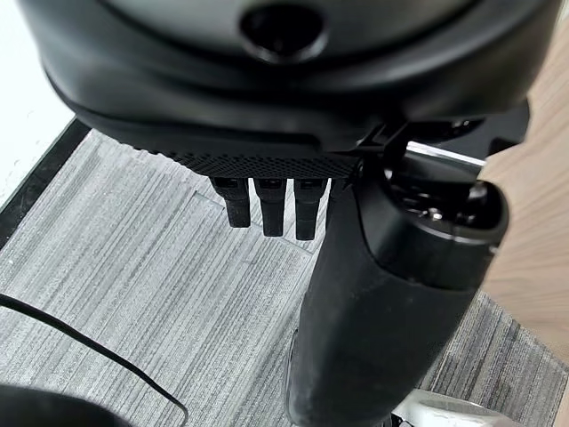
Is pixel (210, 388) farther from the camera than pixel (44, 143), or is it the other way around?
pixel (44, 143)
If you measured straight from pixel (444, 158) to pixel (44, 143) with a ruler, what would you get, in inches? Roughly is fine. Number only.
34
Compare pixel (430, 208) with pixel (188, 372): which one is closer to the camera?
pixel (430, 208)
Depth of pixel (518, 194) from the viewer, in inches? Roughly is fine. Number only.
12
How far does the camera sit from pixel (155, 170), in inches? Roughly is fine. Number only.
26
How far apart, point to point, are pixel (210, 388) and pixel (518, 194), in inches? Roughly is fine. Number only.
24
